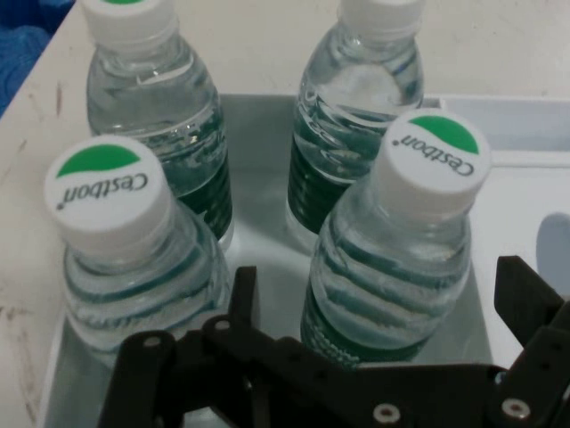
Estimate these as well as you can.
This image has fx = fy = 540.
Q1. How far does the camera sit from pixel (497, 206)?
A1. ~0.286 m

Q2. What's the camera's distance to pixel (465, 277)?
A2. ~0.199 m

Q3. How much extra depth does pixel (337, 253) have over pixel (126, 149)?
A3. ~0.041 m

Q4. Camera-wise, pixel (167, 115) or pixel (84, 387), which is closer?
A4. pixel (167, 115)

